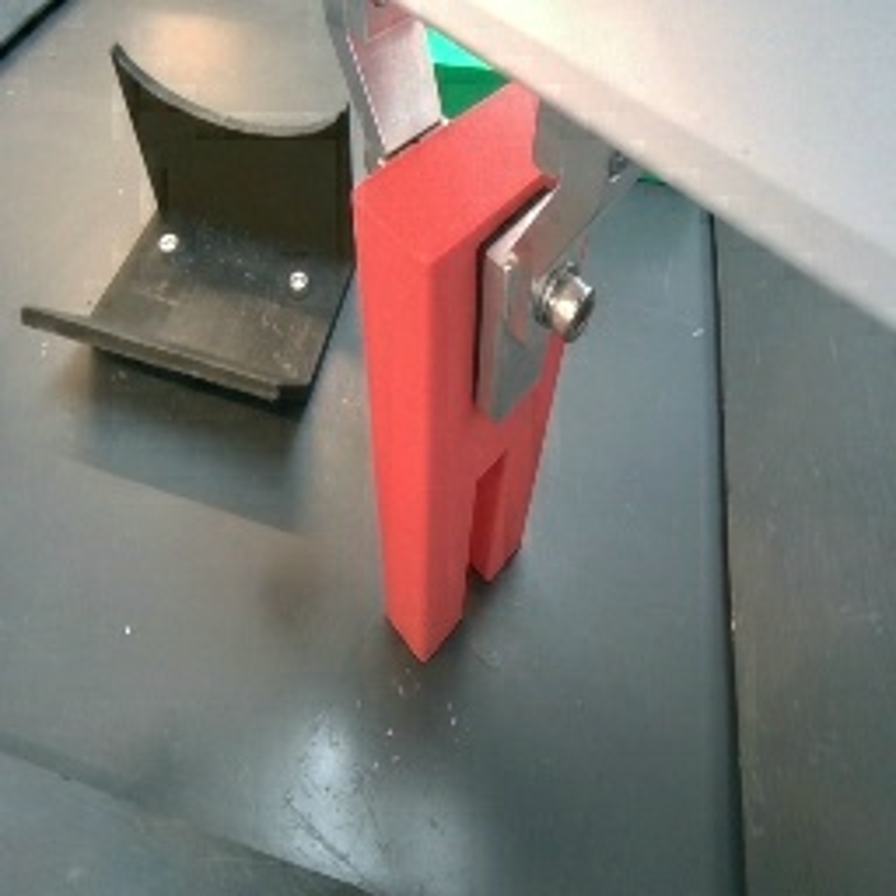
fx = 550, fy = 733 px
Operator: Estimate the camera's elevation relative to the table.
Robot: 22.1 cm
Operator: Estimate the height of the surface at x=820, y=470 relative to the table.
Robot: 3.8 cm
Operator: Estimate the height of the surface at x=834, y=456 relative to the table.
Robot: 4.2 cm
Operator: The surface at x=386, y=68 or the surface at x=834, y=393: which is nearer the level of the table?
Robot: the surface at x=834, y=393
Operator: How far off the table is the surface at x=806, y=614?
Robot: 2.9 cm
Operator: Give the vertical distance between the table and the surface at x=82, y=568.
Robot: 0.0 cm
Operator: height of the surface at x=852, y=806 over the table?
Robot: 3.4 cm
